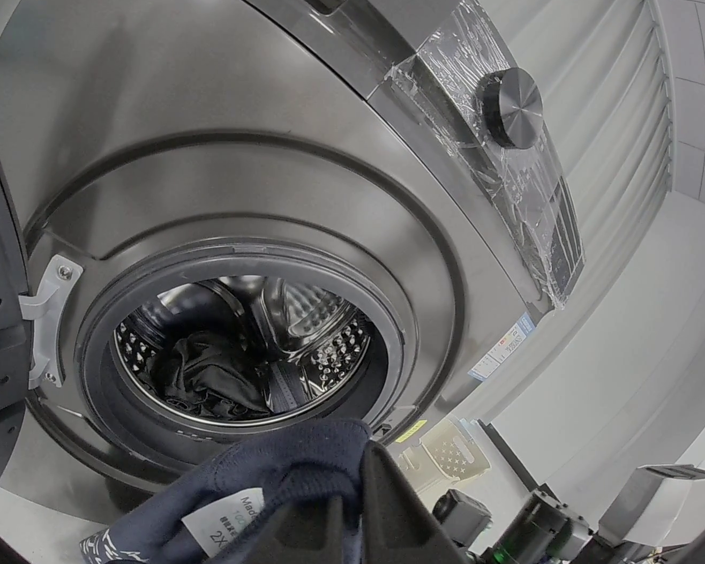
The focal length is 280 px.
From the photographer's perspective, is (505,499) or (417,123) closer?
(417,123)

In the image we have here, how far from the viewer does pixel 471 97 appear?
0.152 m

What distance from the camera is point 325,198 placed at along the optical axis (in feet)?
0.573

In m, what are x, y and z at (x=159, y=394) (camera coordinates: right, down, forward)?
(-0.281, 0.162, 0.333)

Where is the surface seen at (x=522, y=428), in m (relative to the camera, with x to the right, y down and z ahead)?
(1.458, 1.233, 1.960)

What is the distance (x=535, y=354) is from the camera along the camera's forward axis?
182.0cm

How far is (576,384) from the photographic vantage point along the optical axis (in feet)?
5.938

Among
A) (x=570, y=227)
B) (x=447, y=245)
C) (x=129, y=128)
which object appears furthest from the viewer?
(x=570, y=227)

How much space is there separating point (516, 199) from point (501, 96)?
0.286 ft

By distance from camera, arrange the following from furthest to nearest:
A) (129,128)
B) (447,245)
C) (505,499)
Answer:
(505,499)
(447,245)
(129,128)

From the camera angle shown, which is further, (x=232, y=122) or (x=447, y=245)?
(x=447, y=245)

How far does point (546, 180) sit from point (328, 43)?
8.56 inches

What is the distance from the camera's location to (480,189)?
195 millimetres

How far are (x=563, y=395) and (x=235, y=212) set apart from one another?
266.3cm

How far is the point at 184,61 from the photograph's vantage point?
0.103m

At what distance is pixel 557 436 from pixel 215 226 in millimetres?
2691

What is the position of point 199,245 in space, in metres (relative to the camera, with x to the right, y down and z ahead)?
(-0.095, -0.024, 0.158)

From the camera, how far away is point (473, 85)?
5.90 inches

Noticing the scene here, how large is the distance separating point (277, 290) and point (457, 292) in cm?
35.8

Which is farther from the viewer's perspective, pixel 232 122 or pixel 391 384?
pixel 391 384

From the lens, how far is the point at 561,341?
6.251 ft

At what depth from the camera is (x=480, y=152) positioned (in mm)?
176

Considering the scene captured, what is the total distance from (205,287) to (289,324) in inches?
7.42
